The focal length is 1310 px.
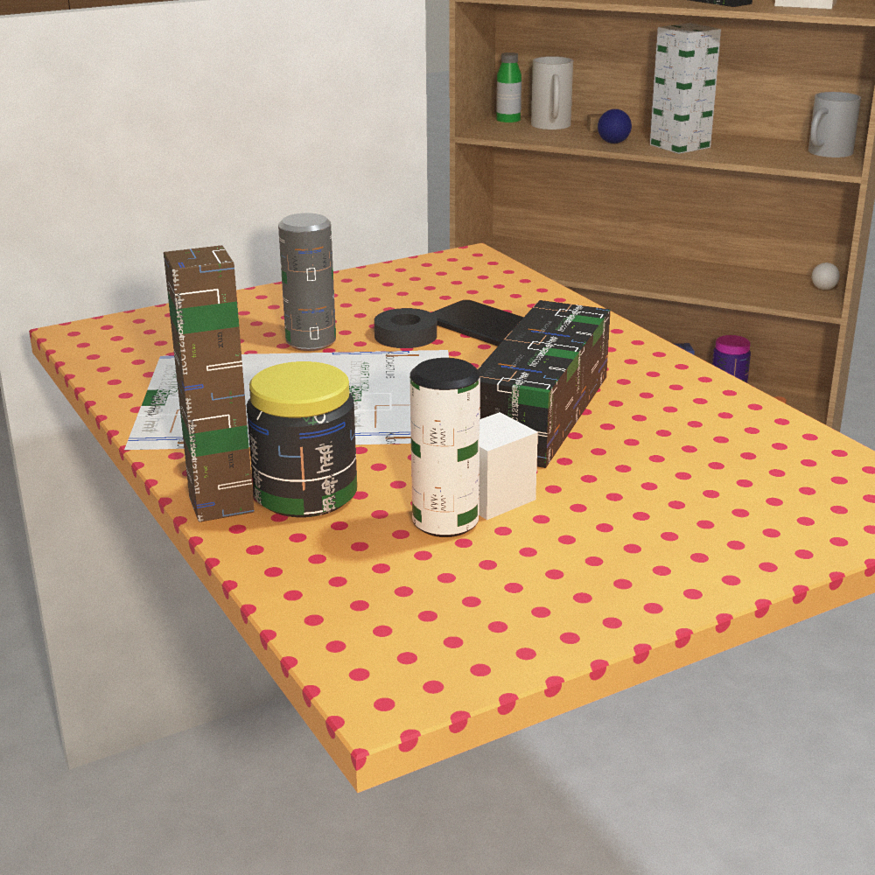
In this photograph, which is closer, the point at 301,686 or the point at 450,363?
the point at 301,686

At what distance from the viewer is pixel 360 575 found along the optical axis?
97.6 cm

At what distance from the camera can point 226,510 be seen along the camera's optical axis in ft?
3.445

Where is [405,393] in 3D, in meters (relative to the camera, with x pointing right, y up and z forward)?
(-0.031, 0.043, 1.262)

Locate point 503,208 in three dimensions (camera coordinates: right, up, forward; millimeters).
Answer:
(125, 434, 2480)

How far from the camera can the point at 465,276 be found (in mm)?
1556

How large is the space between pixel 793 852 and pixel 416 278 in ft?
2.955

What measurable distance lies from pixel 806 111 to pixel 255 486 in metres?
1.483

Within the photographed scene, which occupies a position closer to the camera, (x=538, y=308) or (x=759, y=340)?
(x=538, y=308)

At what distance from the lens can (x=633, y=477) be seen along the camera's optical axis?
3.639 ft

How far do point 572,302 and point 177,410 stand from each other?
48.5cm

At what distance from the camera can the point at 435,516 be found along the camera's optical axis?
1.012 meters

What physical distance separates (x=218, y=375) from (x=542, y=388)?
27.4cm

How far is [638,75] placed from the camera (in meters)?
2.272

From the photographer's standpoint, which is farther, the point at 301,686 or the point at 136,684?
the point at 136,684

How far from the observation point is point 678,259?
7.805 ft

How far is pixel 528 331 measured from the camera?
1209 millimetres
